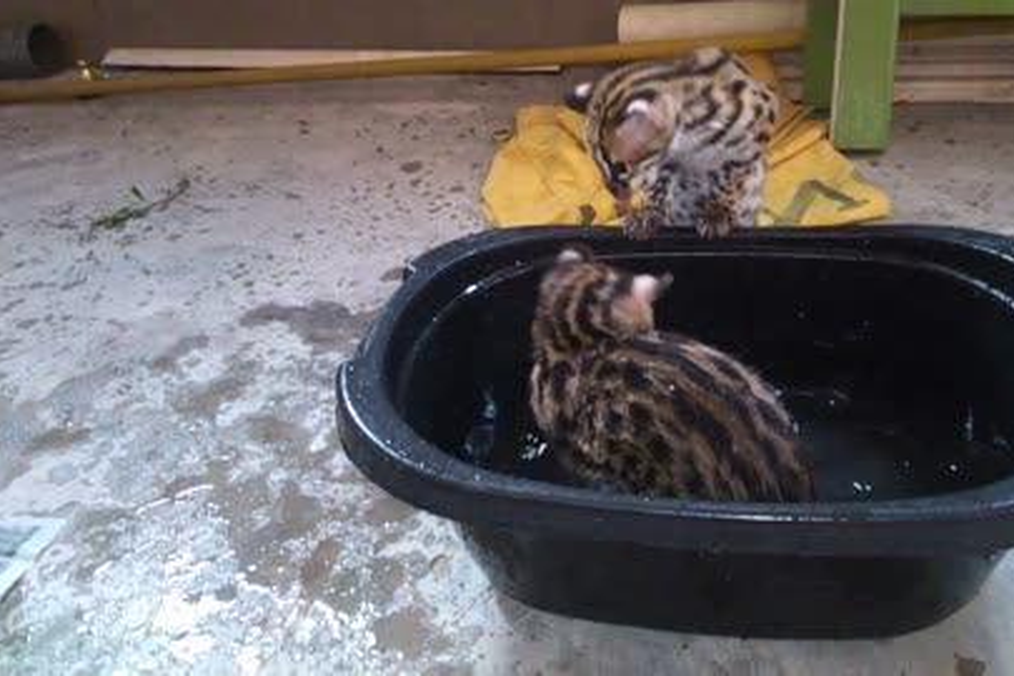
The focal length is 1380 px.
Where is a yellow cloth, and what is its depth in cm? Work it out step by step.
Pixel: (582, 196)
Opposite edges: (486, 176), (887, 201)
Size in the image = sqrt((887 - 486)^2 + (201 - 176)^2) = 402 px
True size: about 47.5 cm
Depth = focal length * true size / size in the image = 1380 * 47.5 / 402 = 163.1 cm
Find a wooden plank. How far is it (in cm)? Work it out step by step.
Pixel: (266, 58)
Opposite edges: (106, 58), (557, 68)
Size in the image = sqrt((557 - 106)^2 + (68 - 58)^2) = 451 px
True size: about 68.4 cm
Depth = focal length * true size / size in the image = 1380 * 68.4 / 451 = 209.3 cm
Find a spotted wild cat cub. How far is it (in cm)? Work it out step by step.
Pixel: (652, 396)
Opposite edges: (537, 309), (807, 499)
Size in the image = sqrt((807 - 537)^2 + (499 - 309)^2) = 330 px
True size: about 25.2 cm
Depth = focal length * true size / size in the image = 1380 * 25.2 / 330 = 105.4 cm
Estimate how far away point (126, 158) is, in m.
1.83
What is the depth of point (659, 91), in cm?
125.4
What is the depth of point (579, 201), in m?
1.60
